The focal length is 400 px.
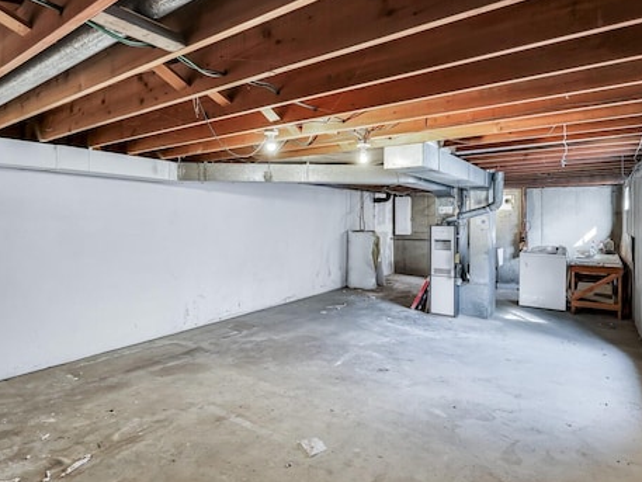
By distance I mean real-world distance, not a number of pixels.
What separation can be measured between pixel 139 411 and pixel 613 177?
736 cm

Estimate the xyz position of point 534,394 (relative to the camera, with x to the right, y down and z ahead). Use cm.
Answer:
(170, 123, 347)

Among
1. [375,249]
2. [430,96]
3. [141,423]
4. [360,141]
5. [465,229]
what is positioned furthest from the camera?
[375,249]

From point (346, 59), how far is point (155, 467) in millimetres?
2487

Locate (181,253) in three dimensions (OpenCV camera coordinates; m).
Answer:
(-1.76, 0.15, 4.95)

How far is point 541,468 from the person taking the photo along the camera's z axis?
8.03ft

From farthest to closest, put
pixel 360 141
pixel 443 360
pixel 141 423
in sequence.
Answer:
pixel 443 360 > pixel 360 141 > pixel 141 423

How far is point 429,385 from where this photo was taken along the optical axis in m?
3.56

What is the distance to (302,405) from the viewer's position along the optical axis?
312 centimetres

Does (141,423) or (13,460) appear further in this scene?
(141,423)

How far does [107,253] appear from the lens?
412 centimetres

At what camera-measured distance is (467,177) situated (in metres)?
4.90

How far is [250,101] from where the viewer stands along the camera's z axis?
2442 mm

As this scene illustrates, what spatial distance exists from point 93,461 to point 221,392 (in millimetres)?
1114

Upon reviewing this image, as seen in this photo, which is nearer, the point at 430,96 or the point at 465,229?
the point at 430,96

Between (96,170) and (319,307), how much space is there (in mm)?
3947

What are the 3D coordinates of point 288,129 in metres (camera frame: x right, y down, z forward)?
(-0.27, -0.90, 3.23)

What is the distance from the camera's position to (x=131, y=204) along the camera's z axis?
435 centimetres

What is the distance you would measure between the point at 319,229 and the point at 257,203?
1837 millimetres

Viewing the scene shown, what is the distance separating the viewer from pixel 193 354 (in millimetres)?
4163

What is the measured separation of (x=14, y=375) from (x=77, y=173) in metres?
1.94

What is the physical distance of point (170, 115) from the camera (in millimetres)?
2955

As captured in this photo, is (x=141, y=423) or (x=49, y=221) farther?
(x=49, y=221)
